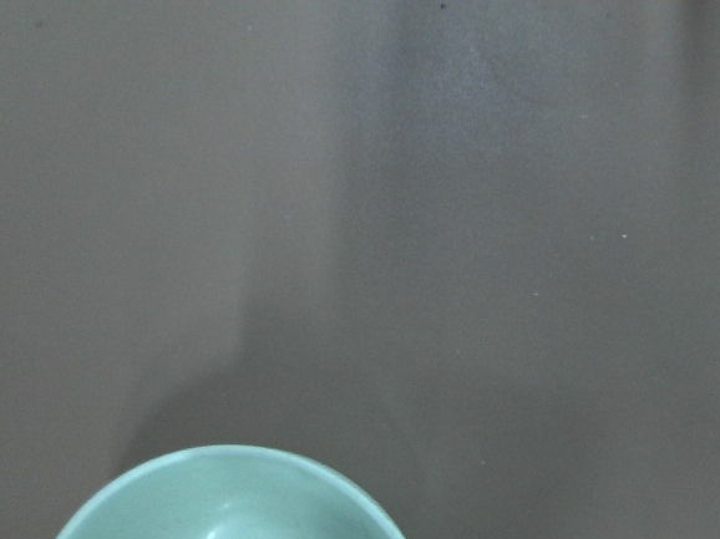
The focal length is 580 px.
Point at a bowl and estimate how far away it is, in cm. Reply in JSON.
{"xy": [206, 522], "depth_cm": 22.7}
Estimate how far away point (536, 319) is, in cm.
23.6
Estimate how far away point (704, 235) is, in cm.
23.4
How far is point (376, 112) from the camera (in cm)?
24.8
